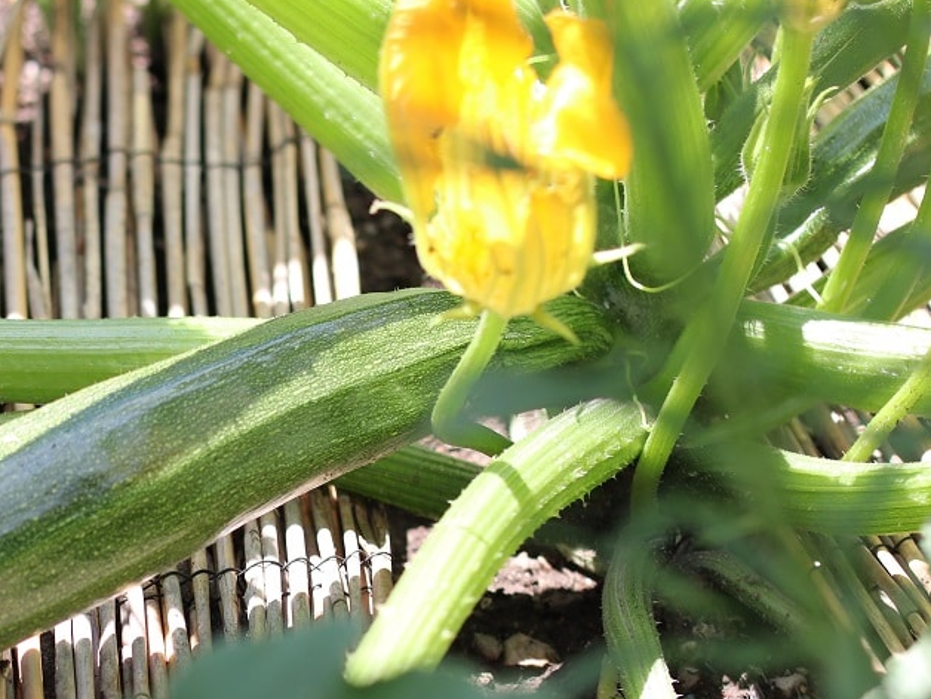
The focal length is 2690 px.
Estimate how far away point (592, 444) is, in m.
0.719
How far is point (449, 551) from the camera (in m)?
0.669
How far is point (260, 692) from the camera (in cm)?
51.0
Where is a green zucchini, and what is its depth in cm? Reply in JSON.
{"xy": [92, 497], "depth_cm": 71.1}
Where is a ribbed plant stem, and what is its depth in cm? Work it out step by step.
Location: (733, 260)
Edges: (644, 502), (811, 34)
Apparent span = √((811 - 644)² + (502 - 34)²) = 497 px
True span ≈ 12.5 cm
Depth = focal length · true span / apparent span = 2690 · 12.5 / 497 = 67.7 cm
